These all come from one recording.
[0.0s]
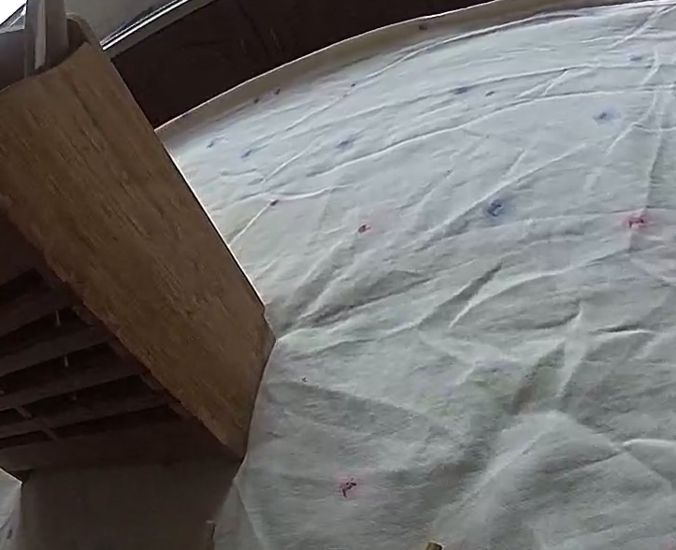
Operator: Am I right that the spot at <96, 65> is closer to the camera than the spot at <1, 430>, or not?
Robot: yes
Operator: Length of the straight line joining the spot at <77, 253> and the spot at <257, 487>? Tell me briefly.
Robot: Estimated: 9.2 centimeters.
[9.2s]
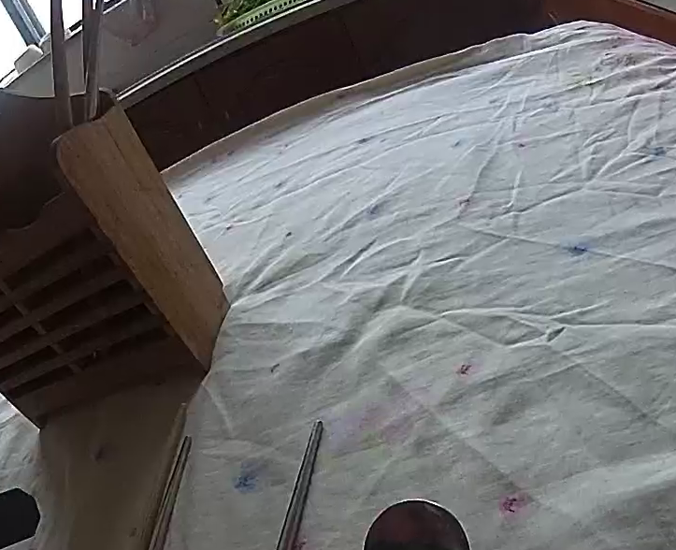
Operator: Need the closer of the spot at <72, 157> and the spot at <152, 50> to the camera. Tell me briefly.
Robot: The spot at <72, 157> is in front.
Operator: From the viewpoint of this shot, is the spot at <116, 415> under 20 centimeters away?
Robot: no
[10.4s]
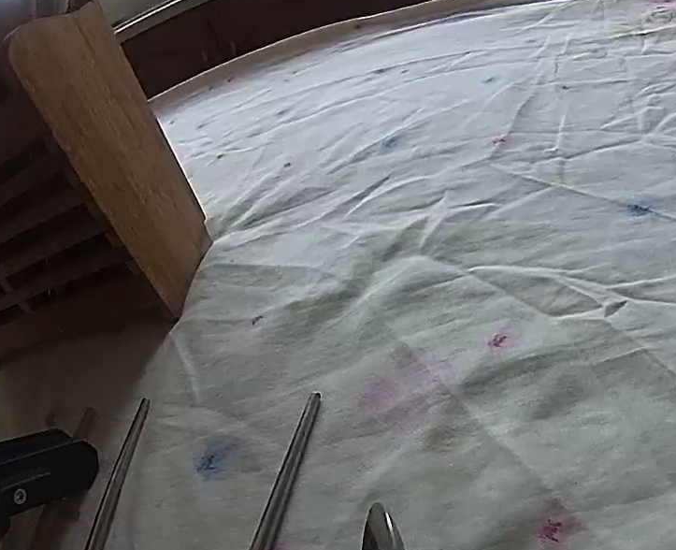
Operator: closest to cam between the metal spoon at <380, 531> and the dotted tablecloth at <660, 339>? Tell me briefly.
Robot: The metal spoon sits closer.
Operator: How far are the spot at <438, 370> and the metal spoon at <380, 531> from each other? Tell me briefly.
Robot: roughly 6.3 centimeters
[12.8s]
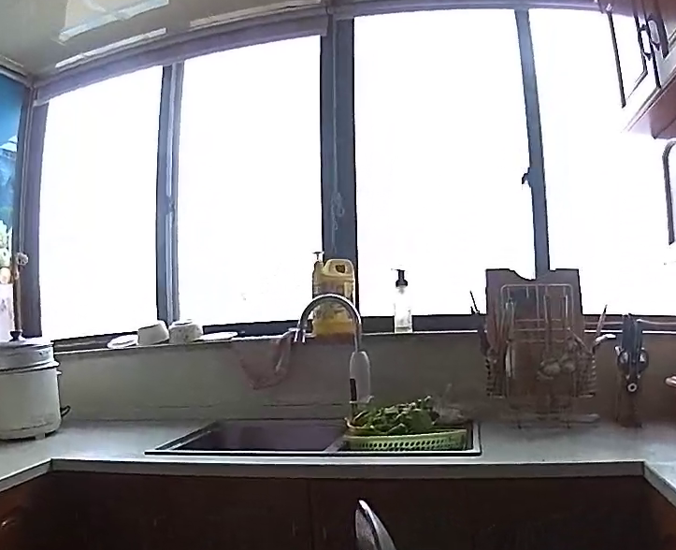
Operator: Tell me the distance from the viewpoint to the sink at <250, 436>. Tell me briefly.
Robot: Estimated at 165.3 centimeters.
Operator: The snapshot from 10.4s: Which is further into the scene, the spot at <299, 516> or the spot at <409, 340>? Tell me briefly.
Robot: That's the spot at <409, 340>.
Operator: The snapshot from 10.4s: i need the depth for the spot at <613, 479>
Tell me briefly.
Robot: The depth is 12.0 centimeters.
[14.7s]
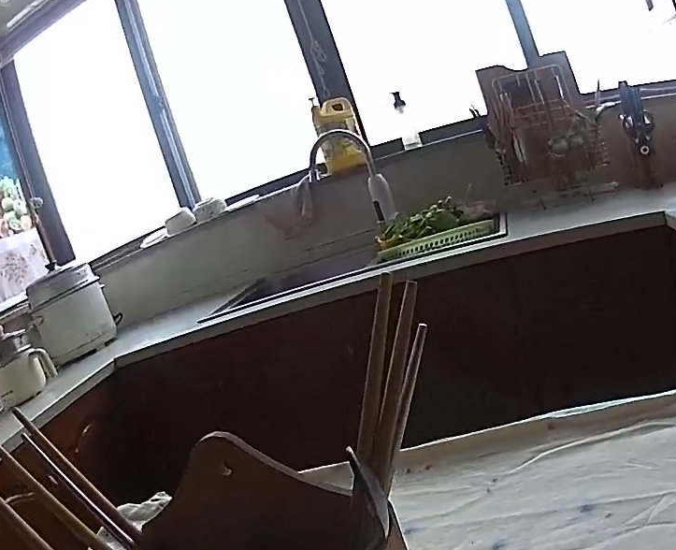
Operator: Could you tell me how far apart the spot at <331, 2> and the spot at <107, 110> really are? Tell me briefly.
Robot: Around 97.7 centimeters, point to point.
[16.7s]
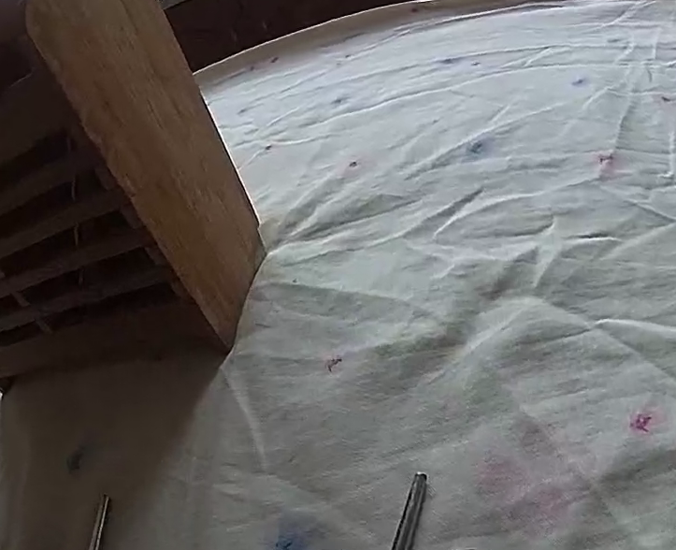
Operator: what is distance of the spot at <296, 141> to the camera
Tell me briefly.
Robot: The spot at <296, 141> sits about 31.3 centimeters away.
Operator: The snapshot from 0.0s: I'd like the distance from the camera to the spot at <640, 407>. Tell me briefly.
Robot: The depth is 13.8 centimeters.
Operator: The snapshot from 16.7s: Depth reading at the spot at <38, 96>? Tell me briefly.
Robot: 14.0 centimeters, roughly.
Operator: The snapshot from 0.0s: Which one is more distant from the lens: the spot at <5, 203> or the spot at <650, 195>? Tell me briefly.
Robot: The spot at <650, 195> is farther.
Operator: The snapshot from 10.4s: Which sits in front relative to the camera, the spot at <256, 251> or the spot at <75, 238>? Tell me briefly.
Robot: Closer: the spot at <75, 238>
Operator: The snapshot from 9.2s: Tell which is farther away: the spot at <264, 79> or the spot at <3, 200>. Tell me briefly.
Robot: The spot at <264, 79> is the more distant one.
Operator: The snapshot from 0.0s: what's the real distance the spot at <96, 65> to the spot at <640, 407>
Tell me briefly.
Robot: approx 18.5 centimeters
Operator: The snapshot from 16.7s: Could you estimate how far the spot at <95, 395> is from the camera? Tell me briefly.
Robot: 21.0 centimeters from the camera.
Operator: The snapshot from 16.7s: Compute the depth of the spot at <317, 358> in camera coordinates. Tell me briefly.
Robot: Estimated at 18.1 centimeters.
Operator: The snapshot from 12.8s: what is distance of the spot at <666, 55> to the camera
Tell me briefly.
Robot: Looks like 119.8 centimeters.
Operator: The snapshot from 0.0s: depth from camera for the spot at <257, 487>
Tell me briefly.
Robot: 17.4 centimeters from the camera.
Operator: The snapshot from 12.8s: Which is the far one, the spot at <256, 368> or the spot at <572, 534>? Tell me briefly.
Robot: My answer is the spot at <256, 368>.
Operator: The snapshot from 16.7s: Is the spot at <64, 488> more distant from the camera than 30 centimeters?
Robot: no
